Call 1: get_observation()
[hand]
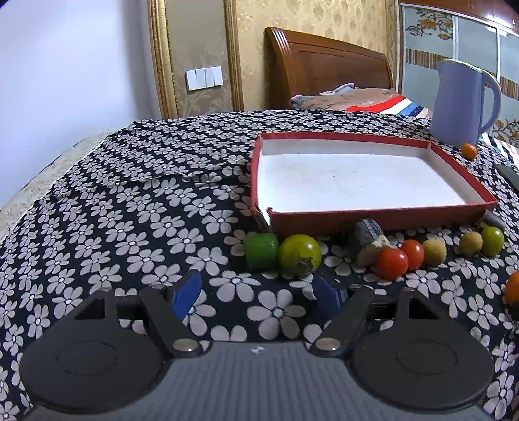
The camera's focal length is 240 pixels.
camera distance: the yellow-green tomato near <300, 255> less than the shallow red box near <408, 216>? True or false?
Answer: true
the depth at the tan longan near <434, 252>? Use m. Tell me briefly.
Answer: Approximately 0.176 m.
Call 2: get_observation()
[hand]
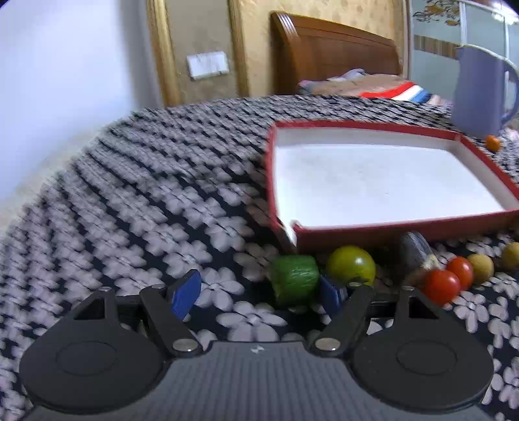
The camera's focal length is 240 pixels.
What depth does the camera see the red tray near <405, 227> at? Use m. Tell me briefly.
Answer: 0.147 m or so.
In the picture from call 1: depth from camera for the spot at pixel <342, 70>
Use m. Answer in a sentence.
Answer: It's about 1.430 m away.
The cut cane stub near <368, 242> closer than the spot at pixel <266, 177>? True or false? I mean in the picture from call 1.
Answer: true
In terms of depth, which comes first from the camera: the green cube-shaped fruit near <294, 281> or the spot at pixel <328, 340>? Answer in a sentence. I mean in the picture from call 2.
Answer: The spot at pixel <328, 340> is the nearer one.
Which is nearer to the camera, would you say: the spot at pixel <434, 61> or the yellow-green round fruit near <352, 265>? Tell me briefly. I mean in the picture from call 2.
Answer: Going with the yellow-green round fruit near <352, 265>.
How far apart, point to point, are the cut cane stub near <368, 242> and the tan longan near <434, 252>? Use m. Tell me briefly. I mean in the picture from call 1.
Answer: Approximately 0.072 m.
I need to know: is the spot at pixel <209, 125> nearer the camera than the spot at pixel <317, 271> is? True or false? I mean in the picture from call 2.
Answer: false
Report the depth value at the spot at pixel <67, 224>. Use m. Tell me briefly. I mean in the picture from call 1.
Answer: 0.263 m from the camera.
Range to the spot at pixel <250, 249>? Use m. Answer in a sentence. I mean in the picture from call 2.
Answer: The camera is 0.187 m from the spot at pixel <250, 249>.
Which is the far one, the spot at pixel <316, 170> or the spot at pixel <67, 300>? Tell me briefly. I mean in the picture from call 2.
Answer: The spot at pixel <316, 170>, by depth.
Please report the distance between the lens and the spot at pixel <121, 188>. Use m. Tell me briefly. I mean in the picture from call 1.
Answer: About 0.324 m.
